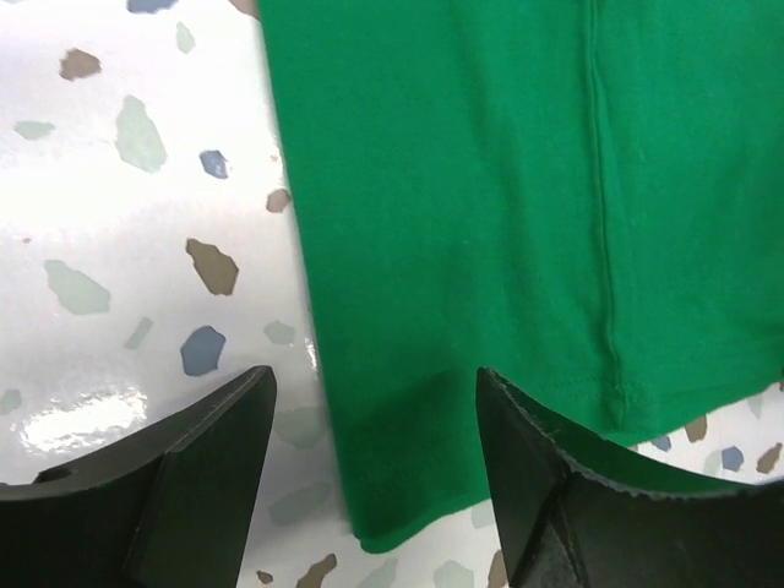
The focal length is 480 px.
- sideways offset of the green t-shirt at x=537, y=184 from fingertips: right 6.0 centimeters
